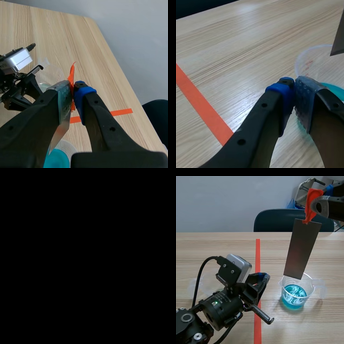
Along the viewing direction, how far away is pixel (310, 141)? In millimetres, please.
Answer:
229 mm.
Along the viewing direction, how far away is pixel (219, 167)? In millimetres, please.
Answer:
57 mm.
Along the viewing direction, how far away is pixel (193, 139)? In millimetres, please.
Answer:
242 mm.
